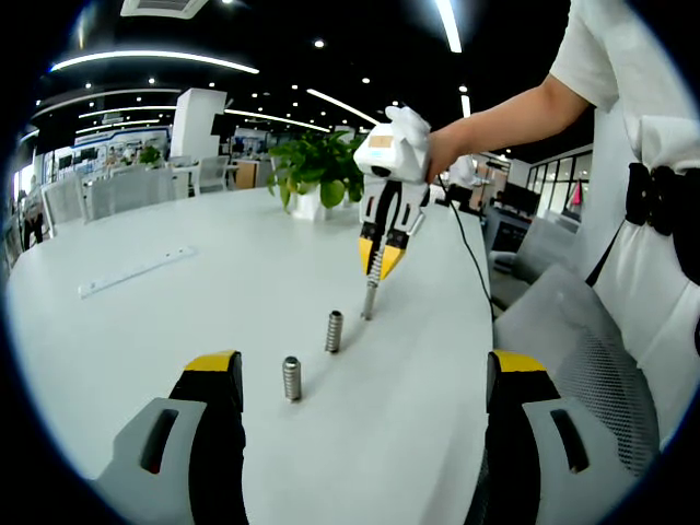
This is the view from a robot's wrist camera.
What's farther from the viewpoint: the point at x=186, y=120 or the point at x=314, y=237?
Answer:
The farther one is the point at x=186, y=120.
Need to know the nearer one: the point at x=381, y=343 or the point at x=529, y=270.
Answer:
I'd say the point at x=381, y=343.
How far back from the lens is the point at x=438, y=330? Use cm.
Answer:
32.6 cm or so.
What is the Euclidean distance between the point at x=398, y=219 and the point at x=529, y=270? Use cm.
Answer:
That's roughly 158.7 cm.
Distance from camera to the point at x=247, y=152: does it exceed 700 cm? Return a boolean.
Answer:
False
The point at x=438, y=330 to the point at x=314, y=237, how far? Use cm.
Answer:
About 40.0 cm, straight-line.
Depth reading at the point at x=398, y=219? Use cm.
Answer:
27.3 cm from the camera.
